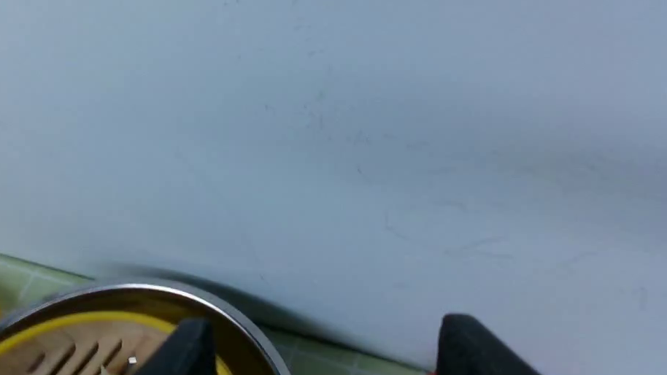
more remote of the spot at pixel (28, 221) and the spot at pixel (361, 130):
The spot at pixel (28, 221)
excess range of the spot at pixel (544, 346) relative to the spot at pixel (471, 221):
3.9 inches
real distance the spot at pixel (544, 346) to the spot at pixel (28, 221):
14.0 inches
